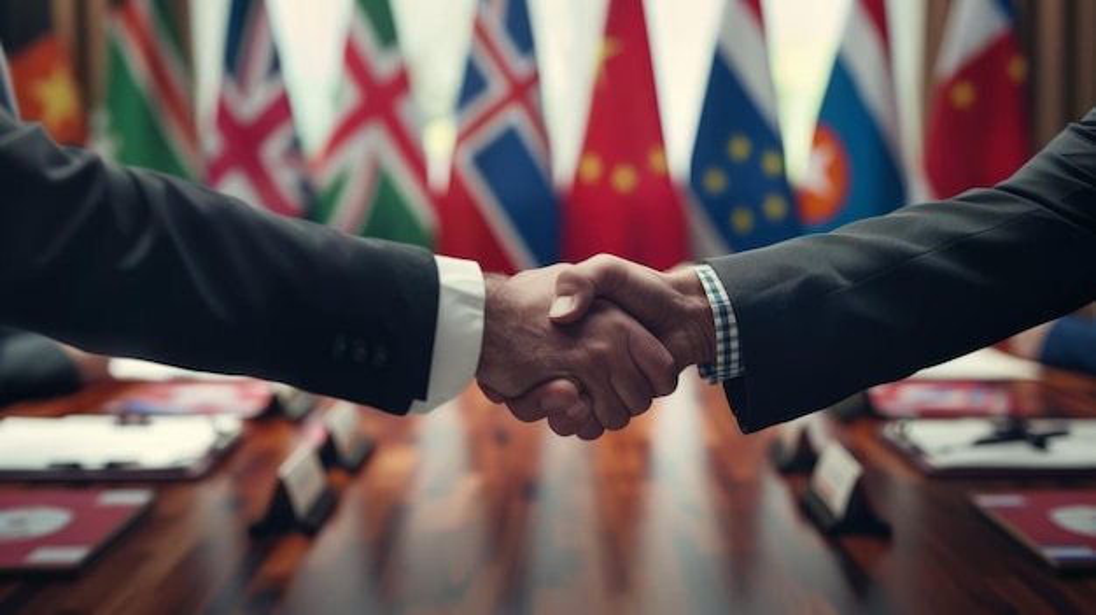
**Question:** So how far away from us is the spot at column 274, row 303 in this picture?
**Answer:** The distance between the lens and the spot at column 274, row 303 is 962 millimeters.

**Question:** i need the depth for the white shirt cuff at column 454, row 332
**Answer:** Relative to the camera, the white shirt cuff at column 454, row 332 sits at a depth of 1025 millimeters.

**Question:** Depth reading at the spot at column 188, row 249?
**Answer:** The camera is separated from the spot at column 188, row 249 by 945 millimeters.

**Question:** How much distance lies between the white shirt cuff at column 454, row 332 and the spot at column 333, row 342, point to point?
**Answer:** The vector from the white shirt cuff at column 454, row 332 to the spot at column 333, row 342 has a length of 85 millimeters.

